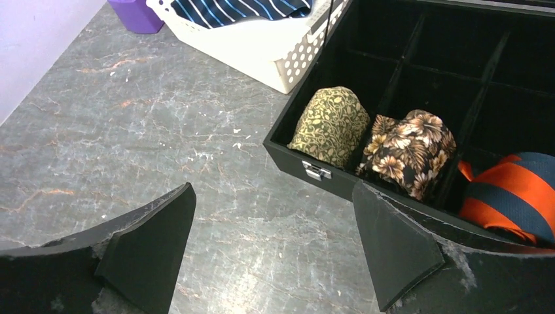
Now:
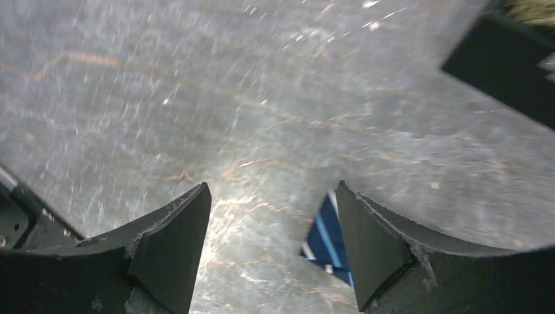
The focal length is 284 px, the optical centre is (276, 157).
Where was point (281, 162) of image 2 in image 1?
hidden
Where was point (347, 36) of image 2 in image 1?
[222, 155]
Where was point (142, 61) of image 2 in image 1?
[90, 189]
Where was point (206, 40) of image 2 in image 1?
[133, 168]
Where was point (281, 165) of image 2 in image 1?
hidden
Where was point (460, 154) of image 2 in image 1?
[296, 229]
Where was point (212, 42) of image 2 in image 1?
[137, 169]
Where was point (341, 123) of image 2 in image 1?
[218, 217]
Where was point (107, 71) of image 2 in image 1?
[66, 199]
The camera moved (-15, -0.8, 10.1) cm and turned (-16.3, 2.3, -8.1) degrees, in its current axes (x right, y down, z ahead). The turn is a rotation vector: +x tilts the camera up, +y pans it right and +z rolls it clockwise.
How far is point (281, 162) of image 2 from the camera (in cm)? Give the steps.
Same point in image 1: hidden, so can't triangulate
Estimated depth ≈ 26.2 cm
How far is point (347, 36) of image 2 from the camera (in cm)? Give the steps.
Same point in image 1: (222, 155)
Lens distortion: small
With the camera's turn undone = (222, 155) rotated by (16.3, -2.3, 8.1) degrees = (214, 63)
Disparity in x = 214 − 347 = -133 px
Pixels from centre = 214 − 276 = -62 px
Depth = (focal length × move right − pixels from centre × move ahead) / disparity = (284 × (-15) − (-62) × 10.1) / (-133) = (-4260 − (-626.2)) / (-133) = -3633.8 / (-133) = 27.3 cm
